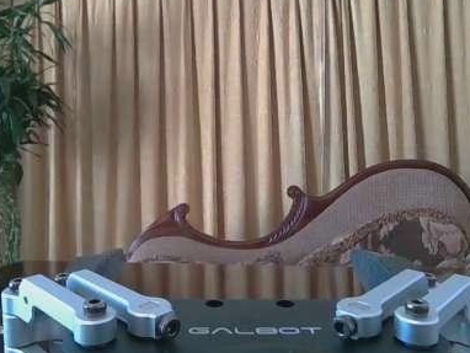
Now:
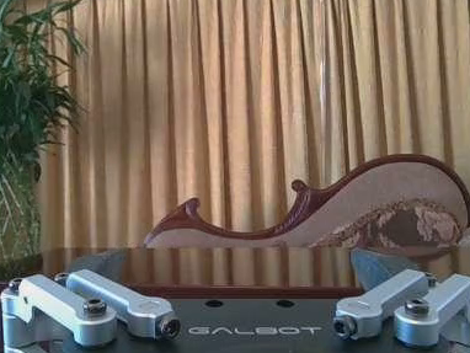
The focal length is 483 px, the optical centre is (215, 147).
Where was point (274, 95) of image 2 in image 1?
[271, 95]
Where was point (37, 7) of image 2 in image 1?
[23, 1]
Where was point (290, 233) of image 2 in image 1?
[286, 242]
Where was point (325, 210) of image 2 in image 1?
[323, 219]
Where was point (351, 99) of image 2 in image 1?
[351, 100]
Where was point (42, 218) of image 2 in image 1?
[23, 222]
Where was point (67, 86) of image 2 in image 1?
[52, 83]
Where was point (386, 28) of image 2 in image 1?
[390, 27]
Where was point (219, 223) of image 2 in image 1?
[211, 230]
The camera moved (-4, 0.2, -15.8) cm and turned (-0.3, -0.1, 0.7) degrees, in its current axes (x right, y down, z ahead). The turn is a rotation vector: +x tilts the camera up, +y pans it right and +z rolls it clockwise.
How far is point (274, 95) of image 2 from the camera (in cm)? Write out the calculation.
In image 1: (271, 95)
Lens distortion: small
Corrected for the turn = (271, 95) rotated by (0.3, 0.1, -0.7) degrees = (271, 92)
Shift in x = 271 - 274 = -3 px, too small to triangulate
Estimated depth ≈ 307.0 cm
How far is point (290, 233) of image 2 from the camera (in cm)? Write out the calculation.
In image 1: (286, 242)
Lens distortion: small
Corrected for the turn = (286, 242) rotated by (0.3, 0.1, -0.7) degrees = (288, 239)
Shift in y = 239 - 233 = 6 px, too small to triangulate
Estimated depth ≈ 244.4 cm
